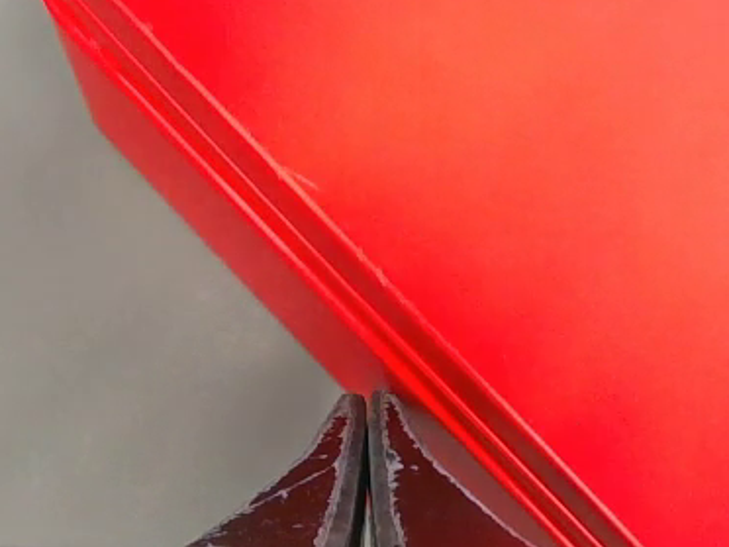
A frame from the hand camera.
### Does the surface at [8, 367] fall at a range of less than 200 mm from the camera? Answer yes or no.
Yes.

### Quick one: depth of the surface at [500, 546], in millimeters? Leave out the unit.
79

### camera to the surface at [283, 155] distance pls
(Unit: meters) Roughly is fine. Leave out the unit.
0.12

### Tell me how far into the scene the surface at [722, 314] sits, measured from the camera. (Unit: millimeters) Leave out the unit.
127

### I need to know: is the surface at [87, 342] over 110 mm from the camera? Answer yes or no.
Yes.

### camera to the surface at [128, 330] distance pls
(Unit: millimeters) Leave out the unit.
176

